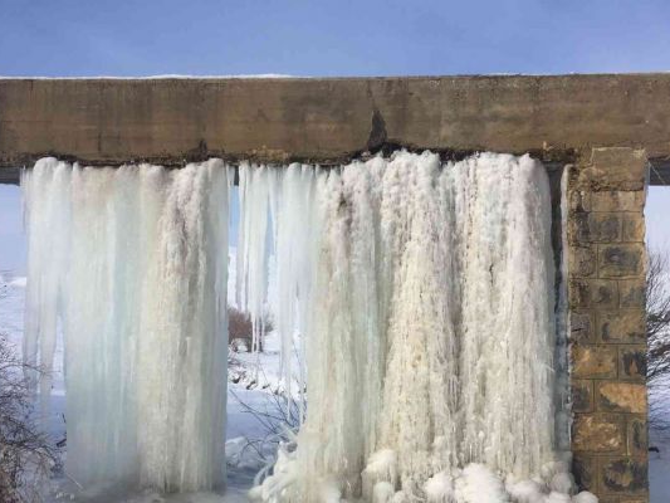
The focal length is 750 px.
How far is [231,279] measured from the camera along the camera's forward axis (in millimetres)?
26831

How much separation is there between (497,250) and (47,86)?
3.38 m

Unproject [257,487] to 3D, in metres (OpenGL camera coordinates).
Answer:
(-0.56, -1.70, -5.39)

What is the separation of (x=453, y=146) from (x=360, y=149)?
2.11 ft

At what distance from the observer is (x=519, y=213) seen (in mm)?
5069

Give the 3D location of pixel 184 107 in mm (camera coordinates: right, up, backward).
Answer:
(-1063, 1014, -5267)

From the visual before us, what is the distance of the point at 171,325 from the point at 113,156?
1277 millimetres

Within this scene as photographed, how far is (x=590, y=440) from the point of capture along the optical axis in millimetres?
4936

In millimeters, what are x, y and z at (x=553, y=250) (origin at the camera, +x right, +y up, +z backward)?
(1596, 5, -5452)

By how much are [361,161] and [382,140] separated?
0.21 metres

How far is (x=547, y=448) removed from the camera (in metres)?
4.94

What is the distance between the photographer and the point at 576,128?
5.08 m

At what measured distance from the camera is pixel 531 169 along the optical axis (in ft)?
16.7

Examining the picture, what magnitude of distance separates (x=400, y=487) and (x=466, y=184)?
210 cm

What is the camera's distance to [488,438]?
495 cm

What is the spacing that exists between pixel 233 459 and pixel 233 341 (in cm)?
1051

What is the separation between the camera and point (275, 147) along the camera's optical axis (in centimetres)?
525

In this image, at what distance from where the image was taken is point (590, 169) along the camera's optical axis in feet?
16.6
